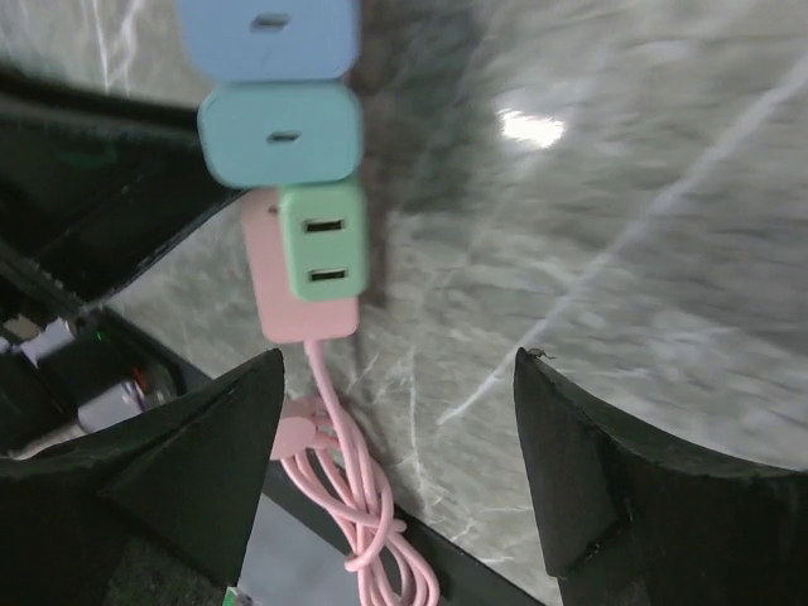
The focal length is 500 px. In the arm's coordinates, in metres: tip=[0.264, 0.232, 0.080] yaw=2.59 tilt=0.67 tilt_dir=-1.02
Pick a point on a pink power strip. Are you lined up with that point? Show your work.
Pink power strip: at (291, 321)
Spot straight below the gripper: (501, 268)
Offset right in the image ~ -0.077 m
Offset up in the image ~ -0.032 m
Image right, in the arm's axes = (cos(yaw), sin(yaw)) = (cos(2.59), sin(2.59)) = (-0.852, 0.524)
Image up, in the arm's axes = (-sin(yaw), cos(yaw)) = (-0.524, -0.852)
Move = offset right * image right + offset up * image up = -0.077 * (-0.852, 0.524) + (-0.032) * (-0.524, -0.852) = (0.082, -0.013) m
Target = tip + move = (0.264, 0.232) + (0.082, -0.013) = (0.346, 0.219) m
Distance to move = sqrt(0.082**2 + (-0.013)**2) = 0.083 m
Lined up (within 0.02 m)? 0.083 >= 0.02, so no
